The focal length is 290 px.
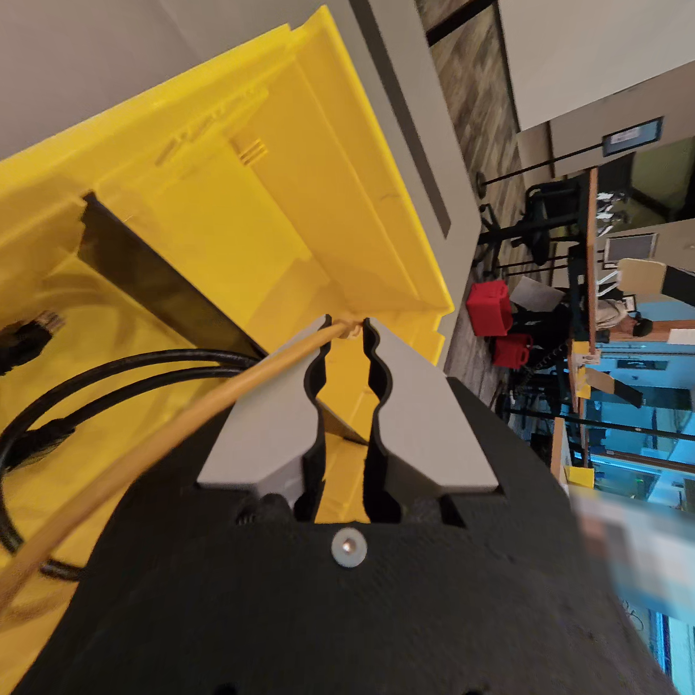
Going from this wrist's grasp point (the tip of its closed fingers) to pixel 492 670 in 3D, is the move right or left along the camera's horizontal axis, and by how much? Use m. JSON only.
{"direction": "right", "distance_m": 0.019}

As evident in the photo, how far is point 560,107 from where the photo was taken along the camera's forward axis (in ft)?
11.40

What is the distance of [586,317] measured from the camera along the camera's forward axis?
230.3 cm

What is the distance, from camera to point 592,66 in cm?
310.6

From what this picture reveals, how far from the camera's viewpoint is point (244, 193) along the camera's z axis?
0.22 metres

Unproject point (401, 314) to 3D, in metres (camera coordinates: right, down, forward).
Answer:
(0.053, -0.033, 0.286)

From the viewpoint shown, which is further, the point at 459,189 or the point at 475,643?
the point at 459,189

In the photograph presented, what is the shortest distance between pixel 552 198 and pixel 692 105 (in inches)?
149.29

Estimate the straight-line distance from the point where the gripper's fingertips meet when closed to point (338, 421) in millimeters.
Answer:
73

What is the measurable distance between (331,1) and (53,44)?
27.7 cm

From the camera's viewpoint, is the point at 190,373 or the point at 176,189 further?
the point at 176,189

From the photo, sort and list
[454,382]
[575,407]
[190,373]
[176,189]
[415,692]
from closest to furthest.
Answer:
1. [415,692]
2. [454,382]
3. [190,373]
4. [176,189]
5. [575,407]

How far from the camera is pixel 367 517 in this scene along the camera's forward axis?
188mm

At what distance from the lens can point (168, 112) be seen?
0.10 meters

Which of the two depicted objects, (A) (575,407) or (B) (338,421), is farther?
(A) (575,407)

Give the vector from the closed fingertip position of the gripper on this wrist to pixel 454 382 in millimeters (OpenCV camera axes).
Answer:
(33, 26, -60)

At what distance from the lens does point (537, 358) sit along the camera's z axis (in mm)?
3255

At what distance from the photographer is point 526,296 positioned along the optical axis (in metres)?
3.17

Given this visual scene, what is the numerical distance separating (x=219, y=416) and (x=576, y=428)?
5103mm

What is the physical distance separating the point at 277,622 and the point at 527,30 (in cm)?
490.3

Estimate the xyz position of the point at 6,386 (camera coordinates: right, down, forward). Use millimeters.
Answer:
(-154, 18, 132)

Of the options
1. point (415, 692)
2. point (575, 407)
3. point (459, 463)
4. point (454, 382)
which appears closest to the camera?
point (415, 692)

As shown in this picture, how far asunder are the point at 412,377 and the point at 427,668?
6.5cm

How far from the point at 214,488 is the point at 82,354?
0.14m

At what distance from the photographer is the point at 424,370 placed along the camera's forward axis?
97 millimetres

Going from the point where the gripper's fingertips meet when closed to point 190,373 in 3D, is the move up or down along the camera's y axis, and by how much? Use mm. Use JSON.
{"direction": "down", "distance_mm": 27}

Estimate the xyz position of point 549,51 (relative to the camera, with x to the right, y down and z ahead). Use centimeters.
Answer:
(216.9, -317.2, 312.9)
